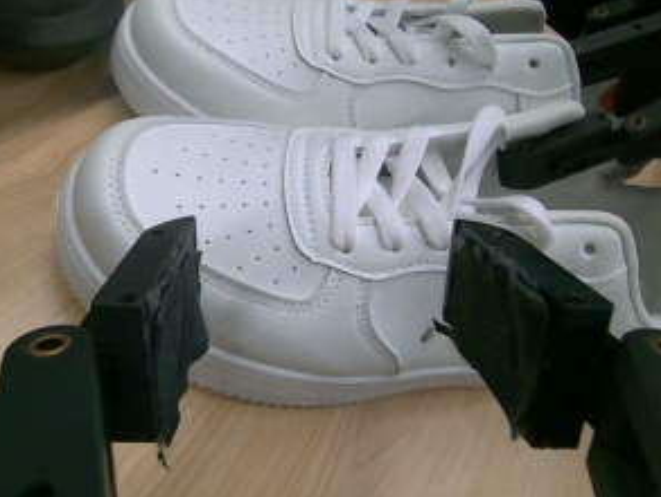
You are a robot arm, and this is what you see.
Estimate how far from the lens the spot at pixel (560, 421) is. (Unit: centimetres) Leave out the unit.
8.2

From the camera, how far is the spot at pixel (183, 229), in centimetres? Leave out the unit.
9.7

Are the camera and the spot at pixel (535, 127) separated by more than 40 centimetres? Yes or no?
No.

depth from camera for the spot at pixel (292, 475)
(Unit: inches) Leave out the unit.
7.3

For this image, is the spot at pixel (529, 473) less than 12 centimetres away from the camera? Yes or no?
No.

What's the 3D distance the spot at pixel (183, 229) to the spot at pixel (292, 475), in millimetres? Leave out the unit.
127

